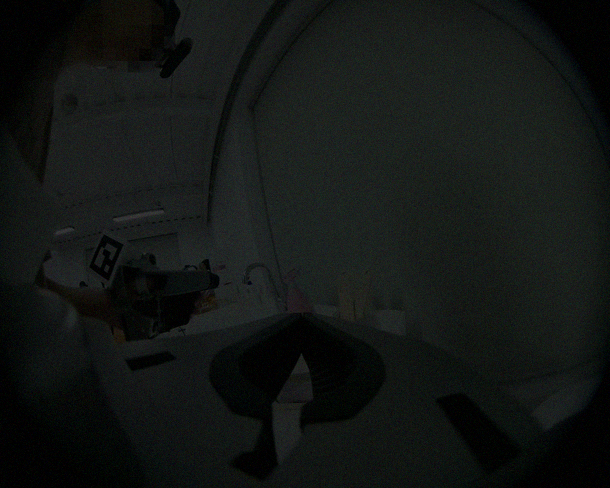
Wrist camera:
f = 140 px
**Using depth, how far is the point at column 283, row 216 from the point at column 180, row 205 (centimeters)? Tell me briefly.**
That's roughly 393.9 cm.

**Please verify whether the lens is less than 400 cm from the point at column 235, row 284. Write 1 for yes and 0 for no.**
1

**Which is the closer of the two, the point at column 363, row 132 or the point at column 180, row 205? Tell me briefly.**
The point at column 363, row 132 is nearer the lens.

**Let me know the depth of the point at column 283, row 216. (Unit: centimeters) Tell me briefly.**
That's 90.1 cm.

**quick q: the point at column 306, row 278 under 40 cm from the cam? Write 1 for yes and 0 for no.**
0

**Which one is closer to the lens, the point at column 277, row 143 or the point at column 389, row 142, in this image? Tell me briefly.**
Should be the point at column 389, row 142.

